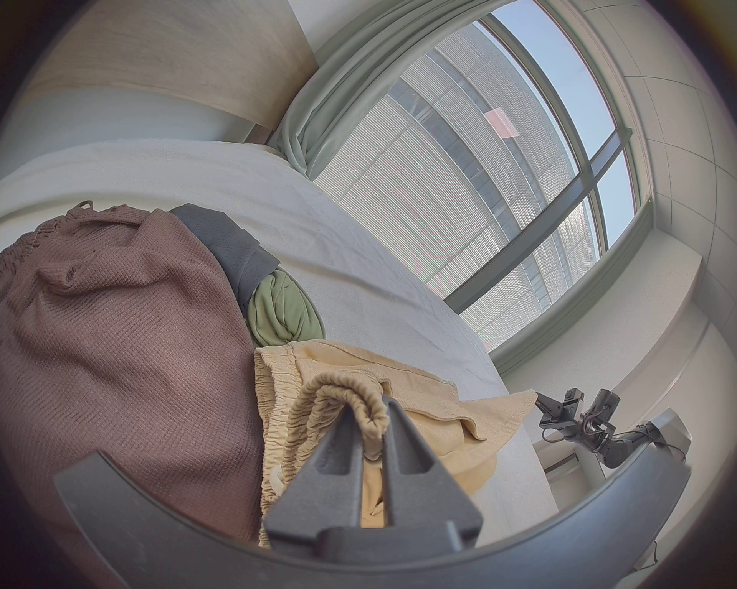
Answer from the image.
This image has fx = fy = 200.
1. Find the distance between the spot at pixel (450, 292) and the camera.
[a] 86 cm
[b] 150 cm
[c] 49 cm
b
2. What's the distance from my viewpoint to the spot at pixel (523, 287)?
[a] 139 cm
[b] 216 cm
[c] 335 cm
a
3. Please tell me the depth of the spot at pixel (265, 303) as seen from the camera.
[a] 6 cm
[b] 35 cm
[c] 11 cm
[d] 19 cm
d
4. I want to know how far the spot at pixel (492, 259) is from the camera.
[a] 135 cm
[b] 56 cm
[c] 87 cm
a
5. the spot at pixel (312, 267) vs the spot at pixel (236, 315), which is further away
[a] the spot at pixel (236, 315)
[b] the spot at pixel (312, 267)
b
